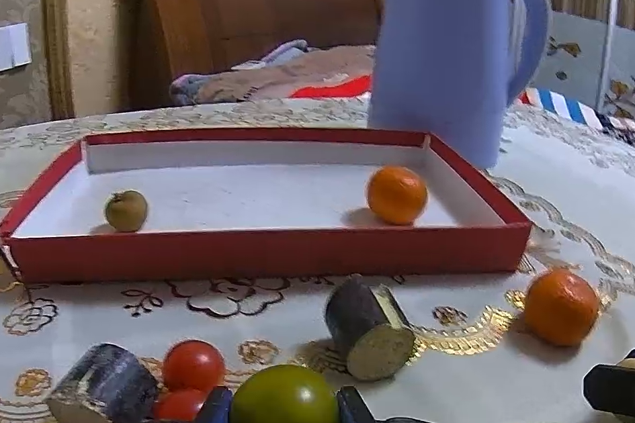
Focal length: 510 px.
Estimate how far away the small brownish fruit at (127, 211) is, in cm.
34.0
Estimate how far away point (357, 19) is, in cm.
219.1
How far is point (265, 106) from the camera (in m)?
0.661
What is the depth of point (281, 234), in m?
0.269
